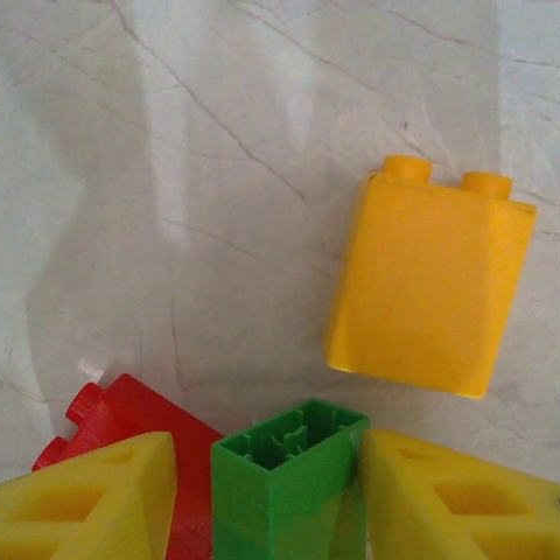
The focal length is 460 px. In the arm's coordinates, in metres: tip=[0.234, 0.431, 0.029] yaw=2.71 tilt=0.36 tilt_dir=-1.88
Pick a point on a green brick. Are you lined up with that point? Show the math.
Green brick: at (287, 477)
Going straight down, the gripper lands at: (266, 454)
Error right in the picture ≈ 0.004 m
Error up in the picture ≈ 0.002 m
Picture right, in the arm's axes = (cos(yaw), sin(yaw)) = (cos(2.71), sin(2.71)) = (-0.908, 0.418)
Picture up, in the arm's axes = (-sin(yaw), cos(yaw)) = (-0.418, -0.908)
Move = error right × picture right + error up × picture up = 0.004 × (-0.908, 0.418) + 0.002 × (-0.418, -0.908) = (-0.004, 0.000) m
Target = tip + move = (0.234, 0.431) + (-0.004, 0.000) = (0.230, 0.431) m
Length of the move = √((-0.004)² + 0.000²) = 0.004 m
Lined up (within 0.02 m)? 0.004 < 0.02, so yes
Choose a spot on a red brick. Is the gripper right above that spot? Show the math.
Red brick: at (125, 420)
Going straight down, the gripper lands at: (266, 454)
Error right in the picture ≈ -0.032 m
Error up in the picture ≈ 0.004 m
Picture right, in the arm's axes = (cos(yaw), sin(yaw)) = (cos(2.71), sin(2.71)) = (-0.908, 0.418)
Picture up, in the arm's axes = (-sin(yaw), cos(yaw)) = (-0.418, -0.908)
Move = error right × picture right + error up × picture up = -0.032 × (-0.908, 0.418) + 0.004 × (-0.418, -0.908) = (0.027, -0.017) m
Target = tip + move = (0.234, 0.431) + (0.027, -0.017) = (0.261, 0.414) m
Length of the move = √(0.027² + (-0.017)²) = 0.032 m
Lined up (within 0.02 m)? 0.032 ≥ 0.02, so no
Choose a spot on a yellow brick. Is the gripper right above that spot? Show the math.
Yellow brick: at (431, 286)
Going straight down, the gripper lands at: (266, 454)
Error right in the picture ≈ 0.031 m
Error up in the picture ≈ 0.034 m
Picture right, in the arm's axes = (cos(yaw), sin(yaw)) = (cos(2.71), sin(2.71)) = (-0.908, 0.418)
Picture up, in the arm's axes = (-sin(yaw), cos(yaw)) = (-0.418, -0.908)
Move = error right × picture right + error up × picture up = 0.031 × (-0.908, 0.418) + 0.034 × (-0.418, -0.908) = (-0.042, -0.018) m
Target = tip + move = (0.234, 0.431) + (-0.042, -0.018) = (0.192, 0.413) m
Length of the move = √((-0.042)² + (-0.018)²) = 0.046 m
Lined up (within 0.02 m)? 0.046 ≥ 0.02, so no
